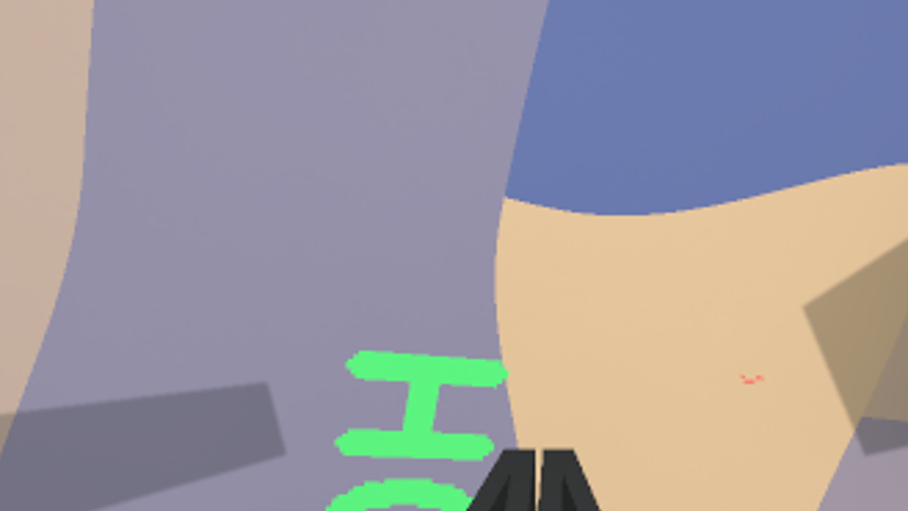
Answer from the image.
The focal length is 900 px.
Relative to my fingertips, how far to the side is the surface at (x=213, y=429), in meters? left 0.038
how far is the surface at (x=213, y=429) in front of gripper along the direction its pointing
Give it in meters. 0.013
